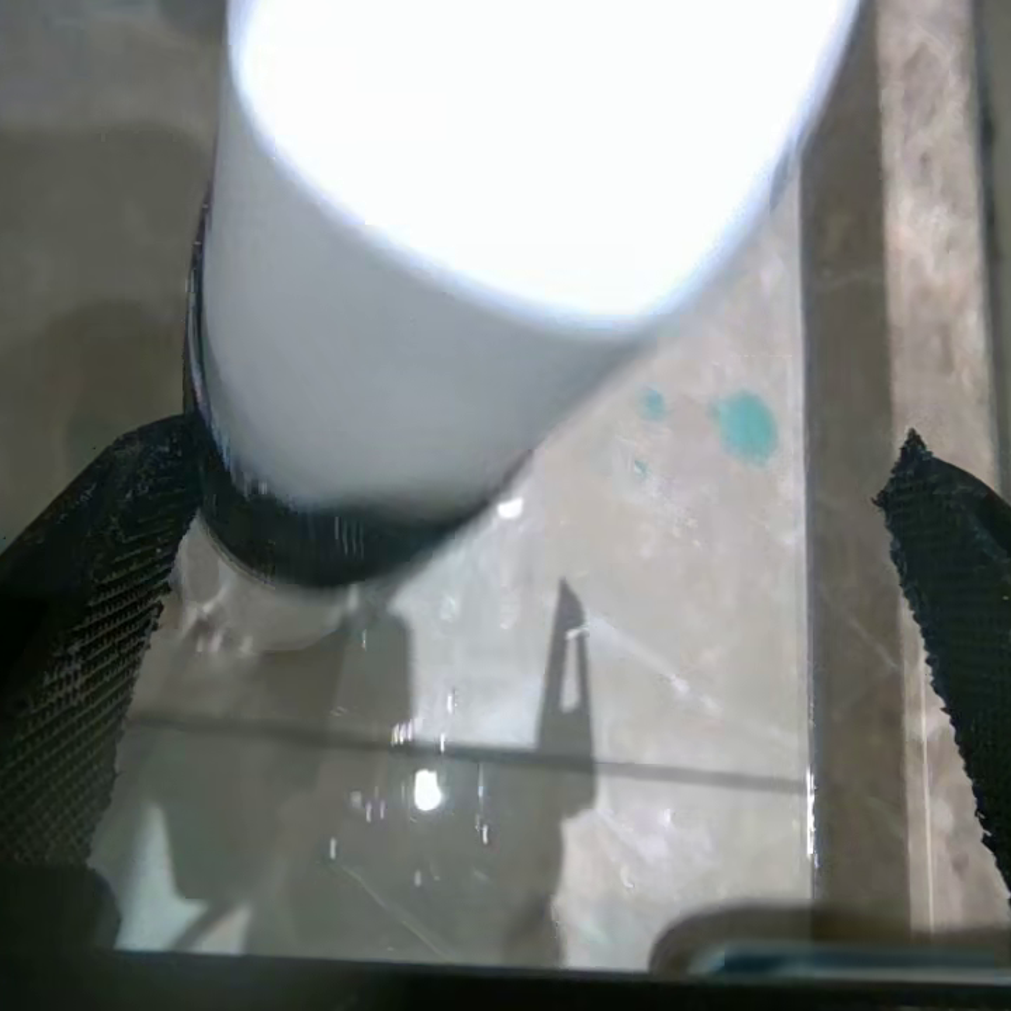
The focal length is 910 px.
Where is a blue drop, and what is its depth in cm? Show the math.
Pixel: (747, 424)
Endpoints: (734, 393), (761, 464)
Apparent size = √((761 - 734)² + (464 - 393)²) = 76 px
Real size ≈ 3.0 cm
Depth = focal length · real size / apparent size = 910 · 3.0 / 76 = 35.9 cm
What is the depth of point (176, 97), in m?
0.35
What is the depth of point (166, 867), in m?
0.26
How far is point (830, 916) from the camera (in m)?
0.31
